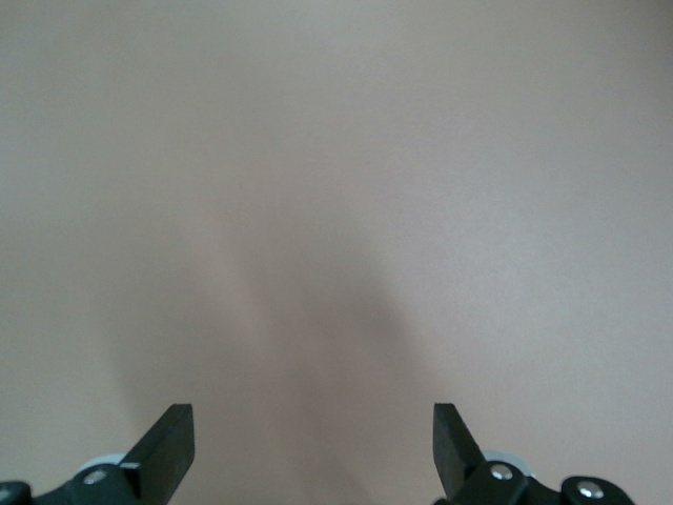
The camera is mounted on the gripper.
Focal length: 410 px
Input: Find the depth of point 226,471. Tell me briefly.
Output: 398 mm, roughly.
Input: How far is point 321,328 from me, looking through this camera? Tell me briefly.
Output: 390 mm from the camera.
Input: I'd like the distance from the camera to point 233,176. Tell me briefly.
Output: Close to 422 mm.
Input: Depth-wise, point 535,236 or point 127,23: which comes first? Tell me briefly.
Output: Should be point 535,236.
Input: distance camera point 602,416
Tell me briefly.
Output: Roughly 333 mm.
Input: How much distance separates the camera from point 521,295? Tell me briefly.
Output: 354 mm.
